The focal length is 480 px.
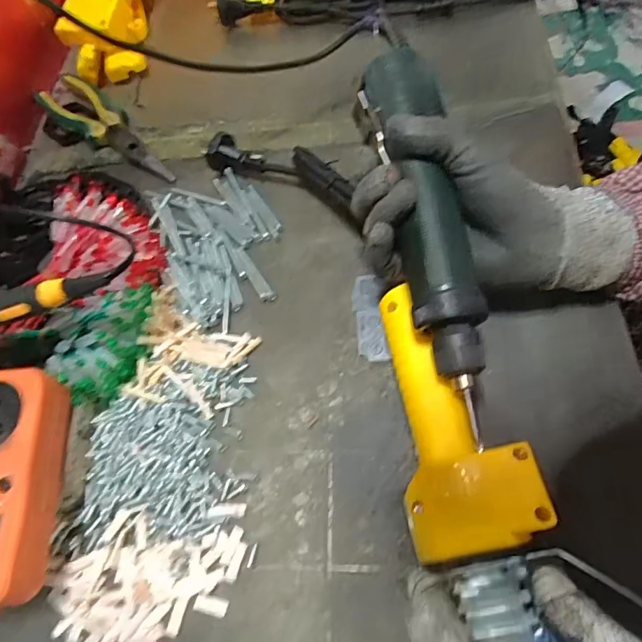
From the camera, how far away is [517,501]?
0.238 m

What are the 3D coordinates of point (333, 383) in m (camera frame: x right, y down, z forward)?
(0.008, 0.043, 0.333)

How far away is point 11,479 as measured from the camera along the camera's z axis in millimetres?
265

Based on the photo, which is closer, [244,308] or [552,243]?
[552,243]

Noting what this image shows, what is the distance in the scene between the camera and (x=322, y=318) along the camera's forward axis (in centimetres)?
35.9

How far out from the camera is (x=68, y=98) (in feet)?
1.713

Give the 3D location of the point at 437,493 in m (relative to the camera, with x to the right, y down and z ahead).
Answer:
(0.060, 0.089, 0.247)

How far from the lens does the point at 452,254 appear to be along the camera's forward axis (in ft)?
0.886

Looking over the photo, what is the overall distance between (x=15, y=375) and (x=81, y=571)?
12.7 centimetres

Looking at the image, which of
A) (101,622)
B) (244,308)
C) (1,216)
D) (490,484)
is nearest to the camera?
(490,484)

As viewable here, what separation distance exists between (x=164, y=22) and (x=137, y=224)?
11.55 inches

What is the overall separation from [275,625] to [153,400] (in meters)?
0.161

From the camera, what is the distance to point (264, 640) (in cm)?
27.4

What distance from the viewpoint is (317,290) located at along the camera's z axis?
0.371 m

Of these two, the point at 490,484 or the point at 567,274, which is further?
the point at 567,274

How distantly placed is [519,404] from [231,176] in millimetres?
295

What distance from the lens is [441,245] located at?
27.0 centimetres

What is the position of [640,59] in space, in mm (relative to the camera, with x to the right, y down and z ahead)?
(910, -747, 1368)

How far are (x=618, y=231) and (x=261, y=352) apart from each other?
0.798 feet

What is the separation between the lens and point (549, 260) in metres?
0.286

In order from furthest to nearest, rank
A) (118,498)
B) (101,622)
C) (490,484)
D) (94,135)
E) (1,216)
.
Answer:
(94,135), (1,216), (118,498), (101,622), (490,484)

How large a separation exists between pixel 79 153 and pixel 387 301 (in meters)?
0.351

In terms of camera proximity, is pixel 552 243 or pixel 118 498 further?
pixel 118 498
